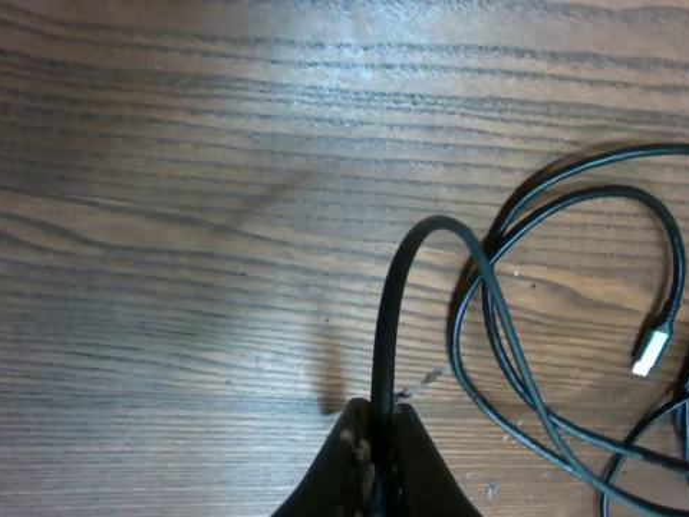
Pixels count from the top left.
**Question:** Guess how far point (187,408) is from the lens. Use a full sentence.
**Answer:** From where the picture was taken, point (187,408) is about 7.5 in away.

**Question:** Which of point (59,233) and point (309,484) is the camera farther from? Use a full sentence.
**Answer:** Between point (59,233) and point (309,484), the greater distance from the camera belongs to point (59,233).

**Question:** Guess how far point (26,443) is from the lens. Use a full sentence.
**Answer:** By my estimate, point (26,443) is 7.3 in from the camera.

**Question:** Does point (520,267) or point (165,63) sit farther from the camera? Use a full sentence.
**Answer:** Depth comparison of point (520,267) and point (165,63): the farther is point (520,267).

